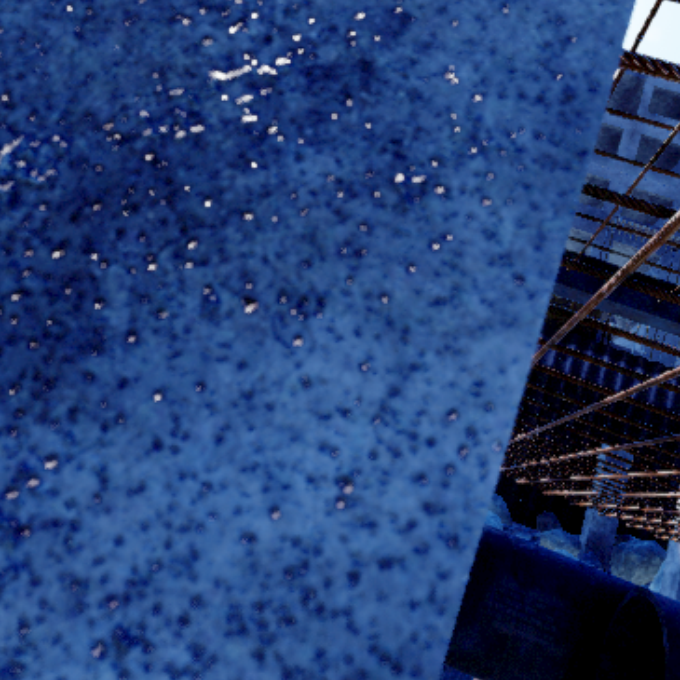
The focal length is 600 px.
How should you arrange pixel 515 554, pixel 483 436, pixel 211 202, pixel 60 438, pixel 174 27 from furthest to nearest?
pixel 515 554 → pixel 174 27 → pixel 211 202 → pixel 60 438 → pixel 483 436

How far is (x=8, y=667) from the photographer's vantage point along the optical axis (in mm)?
377

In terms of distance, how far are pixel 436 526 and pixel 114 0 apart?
48 centimetres

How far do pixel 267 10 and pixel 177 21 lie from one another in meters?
0.07

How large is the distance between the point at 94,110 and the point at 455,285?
1.02 ft

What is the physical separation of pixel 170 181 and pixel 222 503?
23 cm

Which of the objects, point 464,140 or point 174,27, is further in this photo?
point 174,27

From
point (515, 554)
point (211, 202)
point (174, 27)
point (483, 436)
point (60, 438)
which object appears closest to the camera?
point (483, 436)

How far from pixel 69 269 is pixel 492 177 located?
308 mm

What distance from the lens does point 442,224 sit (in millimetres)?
412

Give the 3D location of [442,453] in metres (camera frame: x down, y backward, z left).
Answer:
(0.07, -0.38, -0.06)

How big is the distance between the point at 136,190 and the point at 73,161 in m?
0.06

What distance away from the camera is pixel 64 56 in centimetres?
48

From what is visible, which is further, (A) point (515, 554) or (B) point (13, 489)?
(A) point (515, 554)

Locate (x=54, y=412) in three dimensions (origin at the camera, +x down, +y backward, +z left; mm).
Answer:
(43, -408, 181)

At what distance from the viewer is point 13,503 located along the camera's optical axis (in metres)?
0.40

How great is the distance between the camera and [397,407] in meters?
0.39

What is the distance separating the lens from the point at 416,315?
1.31 feet

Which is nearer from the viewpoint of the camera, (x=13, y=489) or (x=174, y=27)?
(x=13, y=489)

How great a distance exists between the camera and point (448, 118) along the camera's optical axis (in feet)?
1.42

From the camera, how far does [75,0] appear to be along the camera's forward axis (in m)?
0.49

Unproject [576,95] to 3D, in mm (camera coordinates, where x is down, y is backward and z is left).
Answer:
(-188, -426, -183)

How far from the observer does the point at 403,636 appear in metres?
0.36
